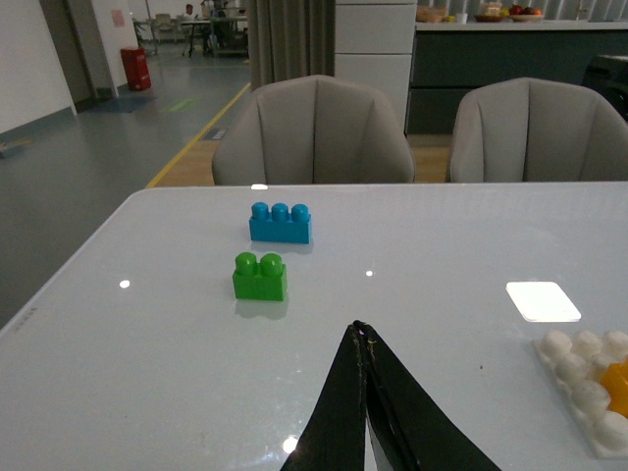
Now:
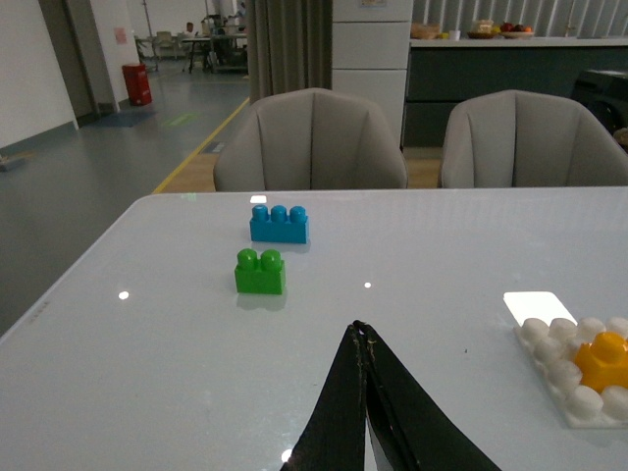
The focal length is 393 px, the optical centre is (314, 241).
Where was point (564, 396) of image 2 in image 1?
[591, 423]
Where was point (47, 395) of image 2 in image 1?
[31, 415]
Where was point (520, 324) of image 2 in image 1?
[539, 336]
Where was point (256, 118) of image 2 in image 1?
[256, 107]
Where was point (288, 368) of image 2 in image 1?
[290, 385]
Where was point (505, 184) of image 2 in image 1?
[517, 178]
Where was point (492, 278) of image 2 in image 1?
[506, 282]
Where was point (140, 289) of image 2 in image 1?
[134, 294]
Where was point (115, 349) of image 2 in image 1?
[105, 362]
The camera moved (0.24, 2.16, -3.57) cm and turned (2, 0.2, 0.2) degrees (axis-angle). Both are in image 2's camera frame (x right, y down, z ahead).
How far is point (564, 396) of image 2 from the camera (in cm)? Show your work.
Same point in image 1: (591, 423)
Lens distortion: small
With the camera's turn undone = (591, 423) rotated by (-2, -0.2, -0.2) degrees = (594, 438)
Parallax in y = 438 - 396 = 42 px
Pixels from centre = 438 - 241 = 197 px
Depth = (focal length * move down - pixels from centre * move ahead) / parallax = (393 * 2.16 - 197 * (-3.57)) / 42 = (848.88 - (-703.29)) / 42 = 1552.17 / 42 = 37.0 cm
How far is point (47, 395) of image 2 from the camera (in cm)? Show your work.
Same point in image 1: (31, 415)
Lens distortion: small
With the camera's turn undone = (31, 415) rotated by (-2, -0.2, -0.2) degrees = (25, 433)
Parallax in y = 433 - 395 = 38 px
Pixels from centre = 433 - 241 = 192 px
Depth = (focal length * move down - pixels from centre * move ahead) / parallax = (393 * 2.16 - 192 * (-3.57)) / 38 = (848.88 - (-685.44)) / 38 = 1534.32 / 38 = 40.4 cm
